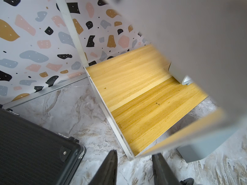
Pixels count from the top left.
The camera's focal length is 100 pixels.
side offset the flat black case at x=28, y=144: 0.242 metres left
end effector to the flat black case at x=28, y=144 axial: 0.101 metres
